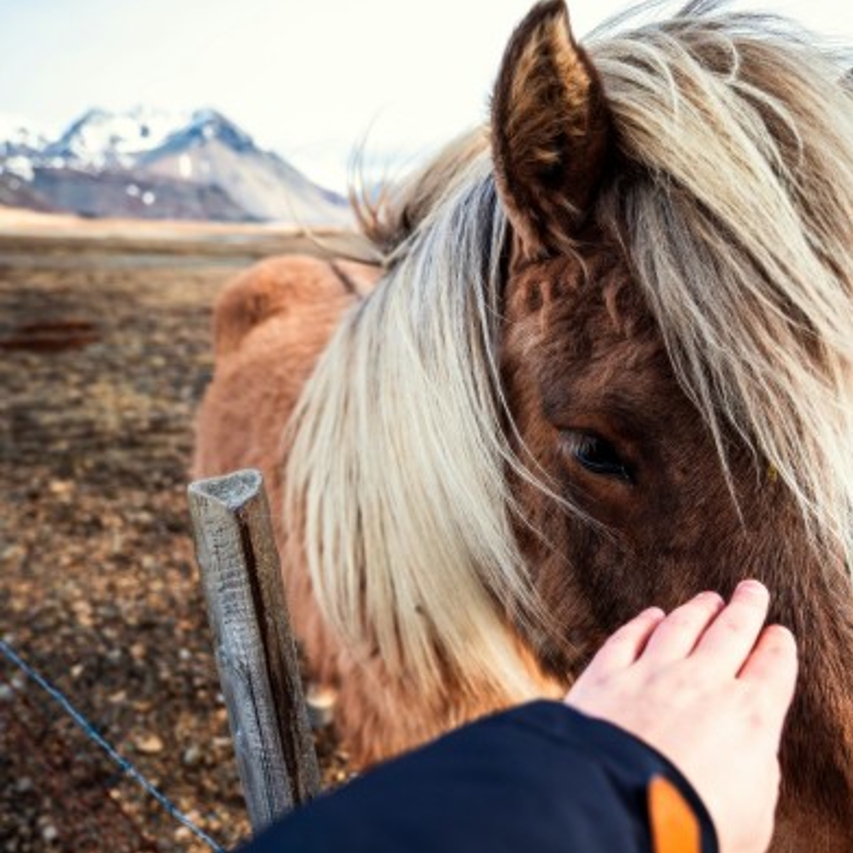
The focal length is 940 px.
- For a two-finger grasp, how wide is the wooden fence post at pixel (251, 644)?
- about 8.3 centimetres
